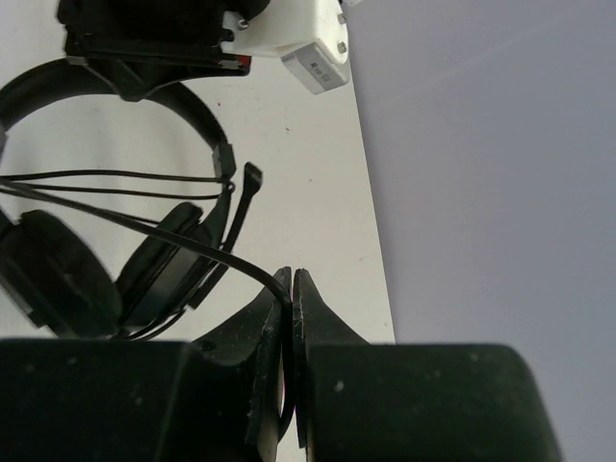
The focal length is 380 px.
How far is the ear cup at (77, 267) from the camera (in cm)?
23.2
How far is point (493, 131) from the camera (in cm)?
59.9
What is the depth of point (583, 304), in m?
0.520
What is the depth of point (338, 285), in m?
0.638
